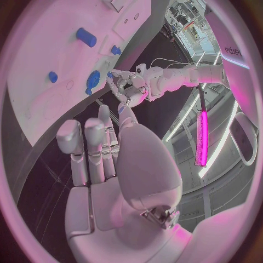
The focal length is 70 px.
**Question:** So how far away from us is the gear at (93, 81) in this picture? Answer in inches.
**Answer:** Roughly 8.9 inches.

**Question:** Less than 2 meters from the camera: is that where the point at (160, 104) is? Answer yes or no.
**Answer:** Yes

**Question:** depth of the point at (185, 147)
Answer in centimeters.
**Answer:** Close to 218.5 centimeters.

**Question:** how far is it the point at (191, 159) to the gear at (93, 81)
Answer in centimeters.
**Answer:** Best guess: 291.9 centimeters.

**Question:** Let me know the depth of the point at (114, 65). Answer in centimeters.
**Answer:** It's 31.3 centimeters away.

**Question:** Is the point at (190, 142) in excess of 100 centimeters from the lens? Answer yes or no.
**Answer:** Yes

